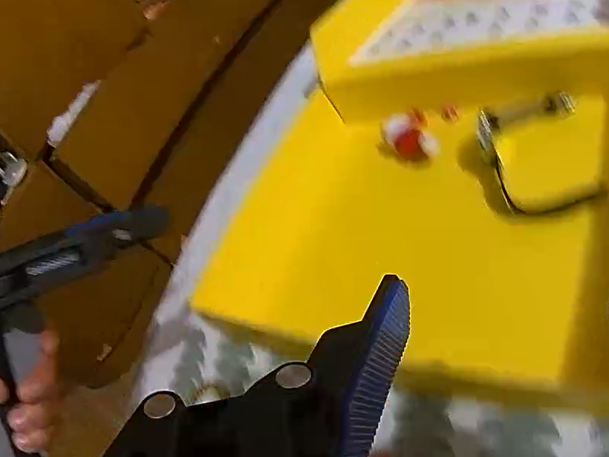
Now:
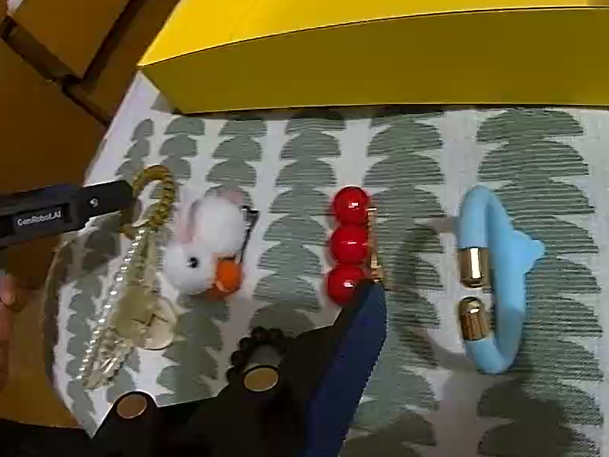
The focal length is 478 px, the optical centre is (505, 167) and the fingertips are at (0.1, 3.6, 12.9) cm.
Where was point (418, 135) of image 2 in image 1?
[434, 419]
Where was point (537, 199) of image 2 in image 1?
out of view
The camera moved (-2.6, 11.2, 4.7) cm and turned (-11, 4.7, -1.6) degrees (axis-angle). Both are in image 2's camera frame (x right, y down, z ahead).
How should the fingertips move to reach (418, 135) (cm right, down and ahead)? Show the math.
In image 1: (434, 419)
Lens distortion: too large to triangulate
Depth ≈ 22.7 cm
Right of the camera = (x − centre x) × depth ÷ focal length = (418 − 505) × 22.7 ÷ 478 = -4.1 cm
Down from the camera = (y − centre y) × depth ÷ focal length = (135 − 167) × 22.7 ÷ 478 = -1.5 cm
From the fingertips = (right, down, depth) − fingertips = (-4.1, -1.5, 22.7) − (0.1, 3.6, 12.9) = (-4.2, -5.1, 9.8) cm
If I closed now, would that point be between the fingertips? no
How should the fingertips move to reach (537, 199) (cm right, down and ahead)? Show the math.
In image 1: out of view, so can't triangulate
Depth ≈ 19.5 cm
Right of the camera = (x − centre x) × depth ÷ focal length = (537 − 505) × 19.5 ÷ 478 = 1.3 cm
Down from the camera = (y − centre y) × depth ÷ focal length = (199 − 167) × 19.5 ÷ 478 = 1.3 cm
From the fingertips = (right, down, depth) − fingertips = (1.3, 1.3, 19.5) − (0.1, 3.6, 12.9) = (1.2, -2.3, 6.6) cm
If I closed now, would that point be between the fingertips? no
